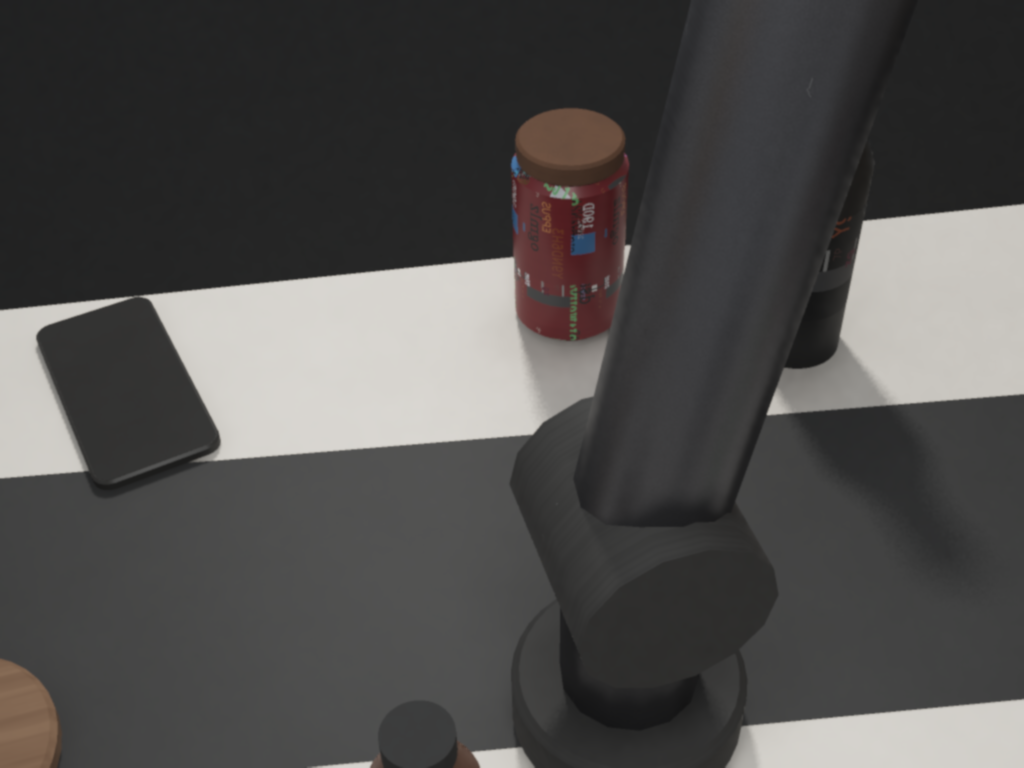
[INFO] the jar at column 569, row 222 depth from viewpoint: 78.3 cm
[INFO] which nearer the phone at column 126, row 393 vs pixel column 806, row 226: Pixel column 806, row 226
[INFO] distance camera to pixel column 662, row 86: 267.3 cm
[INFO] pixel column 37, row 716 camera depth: 64.3 cm
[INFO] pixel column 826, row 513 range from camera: 74.4 cm
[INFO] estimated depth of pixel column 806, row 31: 37.7 cm
